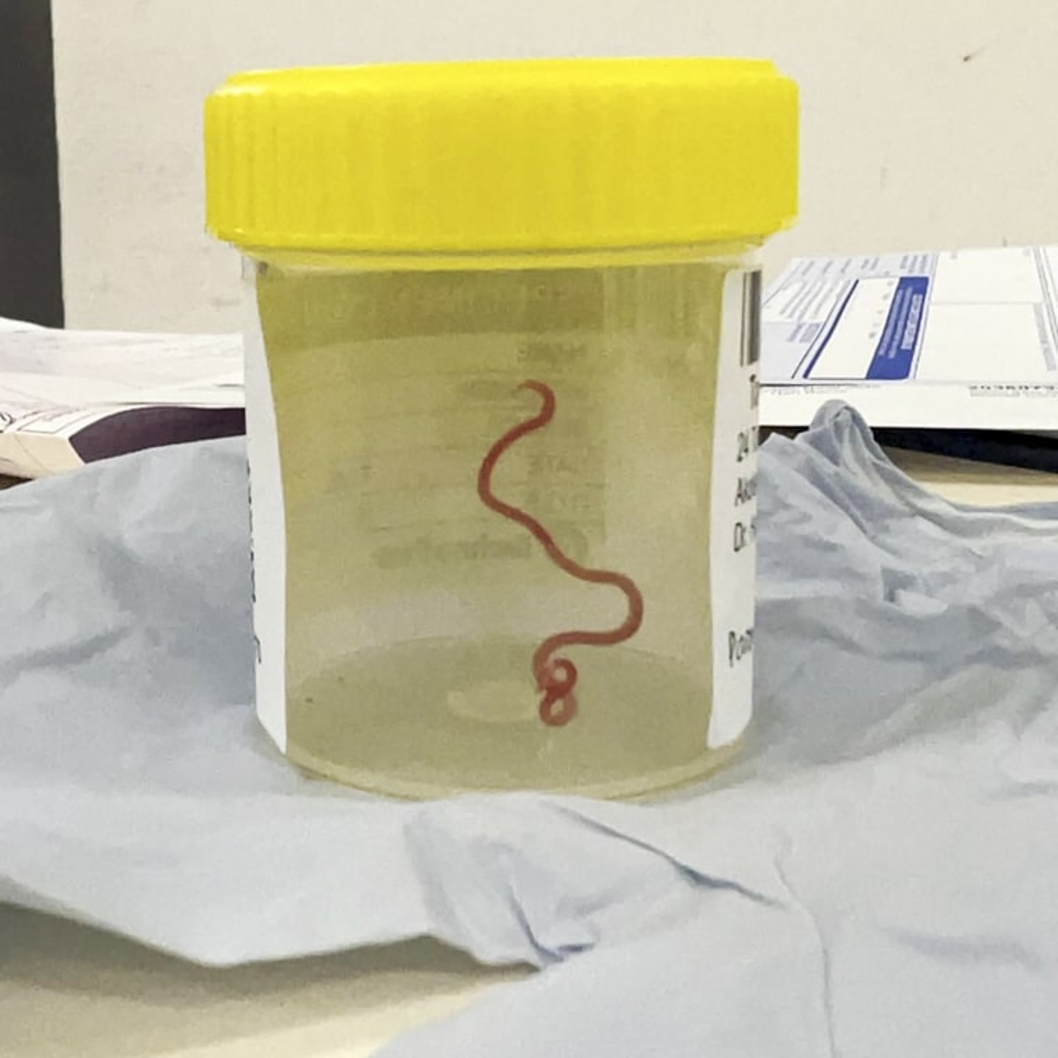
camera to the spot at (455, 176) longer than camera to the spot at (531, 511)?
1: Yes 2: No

2

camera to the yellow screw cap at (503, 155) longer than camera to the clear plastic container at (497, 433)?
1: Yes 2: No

2

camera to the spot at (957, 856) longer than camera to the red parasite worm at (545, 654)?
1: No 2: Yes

1

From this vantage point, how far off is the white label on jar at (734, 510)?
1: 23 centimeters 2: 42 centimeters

1

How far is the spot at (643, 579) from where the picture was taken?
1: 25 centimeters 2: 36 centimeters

1

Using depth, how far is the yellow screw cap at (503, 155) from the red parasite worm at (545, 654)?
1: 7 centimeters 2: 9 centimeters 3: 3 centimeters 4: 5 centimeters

1

